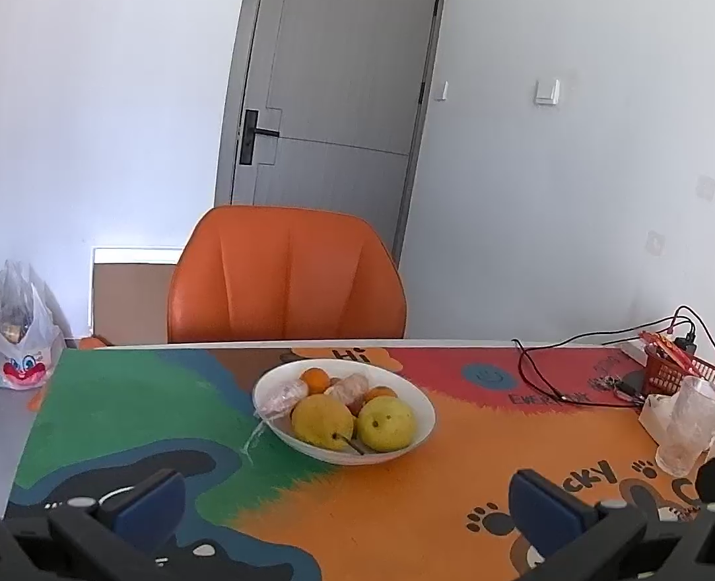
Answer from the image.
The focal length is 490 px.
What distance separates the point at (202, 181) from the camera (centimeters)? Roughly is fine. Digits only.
193
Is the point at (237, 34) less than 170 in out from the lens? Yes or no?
yes
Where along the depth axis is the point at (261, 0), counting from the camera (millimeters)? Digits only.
1765
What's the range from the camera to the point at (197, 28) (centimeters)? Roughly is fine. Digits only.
171
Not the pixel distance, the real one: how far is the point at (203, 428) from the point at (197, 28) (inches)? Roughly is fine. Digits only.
70
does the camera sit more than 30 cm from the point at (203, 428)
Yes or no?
yes
